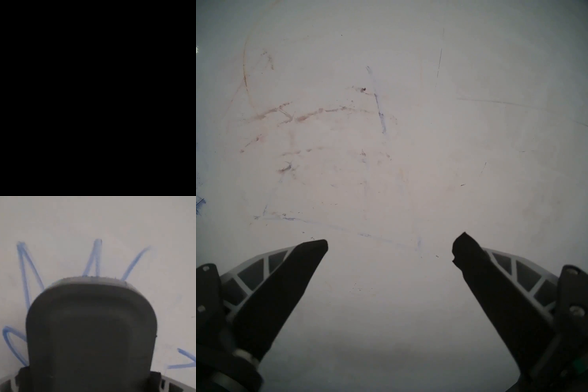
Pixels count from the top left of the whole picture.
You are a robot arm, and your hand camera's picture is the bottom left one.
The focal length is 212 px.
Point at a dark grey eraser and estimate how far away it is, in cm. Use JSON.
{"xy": [90, 330], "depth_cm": 9.6}
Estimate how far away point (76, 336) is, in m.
0.096
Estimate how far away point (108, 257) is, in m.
0.134
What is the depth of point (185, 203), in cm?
12.5
